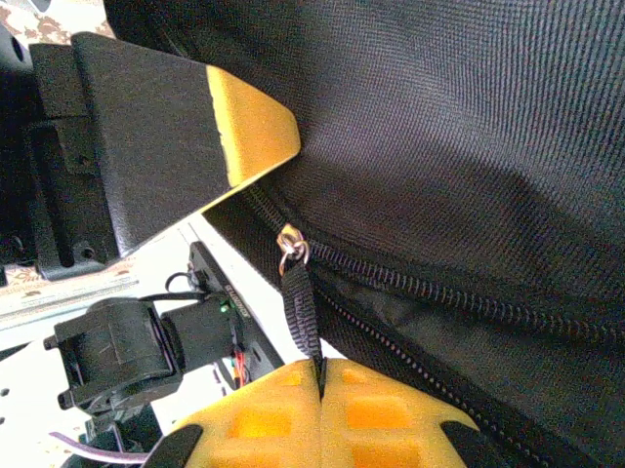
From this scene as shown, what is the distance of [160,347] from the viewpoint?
324mm

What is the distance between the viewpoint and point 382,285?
4.22 inches

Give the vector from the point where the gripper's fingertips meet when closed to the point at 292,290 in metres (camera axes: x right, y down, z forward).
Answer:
(-0.007, -0.020, 0.009)

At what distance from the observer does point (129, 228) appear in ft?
0.339

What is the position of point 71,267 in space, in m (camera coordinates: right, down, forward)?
(-0.066, 0.009, 0.102)

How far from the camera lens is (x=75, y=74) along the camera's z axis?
4.05 inches

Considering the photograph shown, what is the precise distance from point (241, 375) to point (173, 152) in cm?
33.6

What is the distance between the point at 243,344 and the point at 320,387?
0.328 m

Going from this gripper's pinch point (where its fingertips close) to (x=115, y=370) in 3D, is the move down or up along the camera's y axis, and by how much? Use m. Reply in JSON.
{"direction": "down", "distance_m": 0.069}

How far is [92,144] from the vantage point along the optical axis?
0.344 feet

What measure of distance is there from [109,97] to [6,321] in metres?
0.675

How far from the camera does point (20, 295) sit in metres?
0.595

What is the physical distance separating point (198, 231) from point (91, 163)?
0.339 meters

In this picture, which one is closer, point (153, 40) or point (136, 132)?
point (136, 132)

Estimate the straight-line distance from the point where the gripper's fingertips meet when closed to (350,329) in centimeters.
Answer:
1.6

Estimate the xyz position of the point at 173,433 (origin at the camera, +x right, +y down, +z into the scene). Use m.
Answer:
(-0.023, 0.033, 0.062)

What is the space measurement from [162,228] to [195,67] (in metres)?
0.047

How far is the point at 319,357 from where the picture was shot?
0.291 ft

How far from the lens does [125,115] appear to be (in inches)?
4.00

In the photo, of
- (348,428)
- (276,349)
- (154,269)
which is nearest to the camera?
(348,428)

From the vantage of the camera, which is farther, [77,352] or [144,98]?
[77,352]

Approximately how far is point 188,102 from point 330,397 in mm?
86

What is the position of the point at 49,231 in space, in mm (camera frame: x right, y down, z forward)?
(-72, -1, 102)

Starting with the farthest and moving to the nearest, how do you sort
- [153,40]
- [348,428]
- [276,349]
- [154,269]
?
[154,269] > [276,349] > [153,40] > [348,428]

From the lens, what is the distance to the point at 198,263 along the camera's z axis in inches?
17.18

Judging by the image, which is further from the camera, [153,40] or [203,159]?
[153,40]

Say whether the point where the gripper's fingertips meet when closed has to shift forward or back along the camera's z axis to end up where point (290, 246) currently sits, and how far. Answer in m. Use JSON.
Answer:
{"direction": "forward", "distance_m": 0.023}
